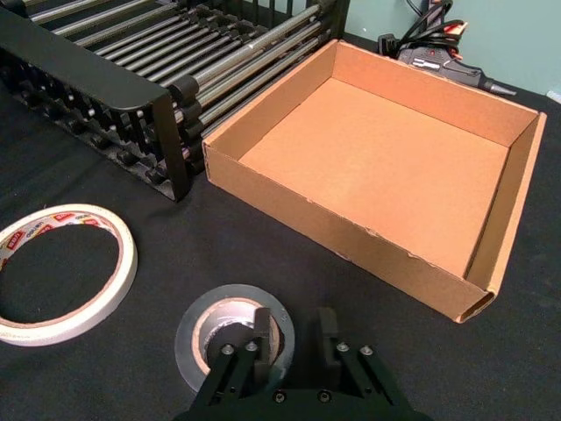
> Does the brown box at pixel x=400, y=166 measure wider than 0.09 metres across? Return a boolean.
true
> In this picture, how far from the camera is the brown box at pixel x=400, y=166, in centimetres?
29.1 centimetres
